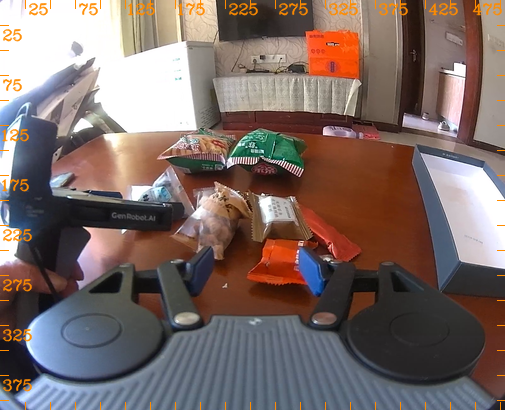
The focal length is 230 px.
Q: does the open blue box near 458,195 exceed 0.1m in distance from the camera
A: yes
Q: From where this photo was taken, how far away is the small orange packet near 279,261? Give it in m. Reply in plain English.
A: In this image, the depth of the small orange packet near 279,261 is roughly 0.191m.
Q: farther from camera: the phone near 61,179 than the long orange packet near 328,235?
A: yes
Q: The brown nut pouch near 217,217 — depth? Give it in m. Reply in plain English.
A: Judging by eye, the brown nut pouch near 217,217 is 0.226m from the camera.
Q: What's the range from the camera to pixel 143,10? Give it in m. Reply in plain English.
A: Pixel 143,10 is at a depth of 1.827m.
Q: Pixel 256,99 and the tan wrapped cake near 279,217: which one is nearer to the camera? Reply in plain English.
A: Out of pixel 256,99 and the tan wrapped cake near 279,217, closest to the camera is the tan wrapped cake near 279,217.
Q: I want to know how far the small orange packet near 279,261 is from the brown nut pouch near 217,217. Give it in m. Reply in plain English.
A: The small orange packet near 279,261 and the brown nut pouch near 217,217 are 0.075m apart.
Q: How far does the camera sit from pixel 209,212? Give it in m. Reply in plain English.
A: In camera coordinates, pixel 209,212 has a depth of 0.227m.
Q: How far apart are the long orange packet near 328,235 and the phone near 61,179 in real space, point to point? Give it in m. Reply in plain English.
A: The distance from the long orange packet near 328,235 to the phone near 61,179 is 0.576m.
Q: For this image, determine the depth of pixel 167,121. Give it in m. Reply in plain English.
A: The scene depth at pixel 167,121 is 2.001m.
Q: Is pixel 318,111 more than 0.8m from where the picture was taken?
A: yes
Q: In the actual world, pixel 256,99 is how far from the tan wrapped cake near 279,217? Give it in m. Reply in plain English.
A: The actual distance between pixel 256,99 and the tan wrapped cake near 279,217 is close to 1.875m.
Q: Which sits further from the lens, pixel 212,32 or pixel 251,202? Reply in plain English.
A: As for pixel 251,202 and pixel 212,32, the farther away is pixel 212,32.
